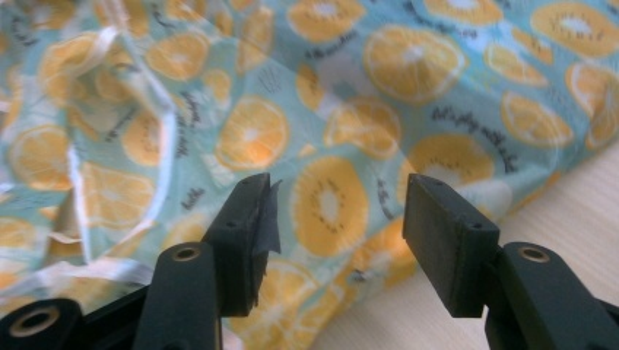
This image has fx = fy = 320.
(1) Kindly provide the distance between point [435, 152] and point [145, 130]. Answer in millimetres.
Solution: 177 millimeters.
(2) Point [145, 130] is how far from the camera? Answer in millimetres.
Solution: 203 millimeters.
(3) Check whether the distance from the camera to point [418, 209] is below 200 millimeters.
Solution: Yes.
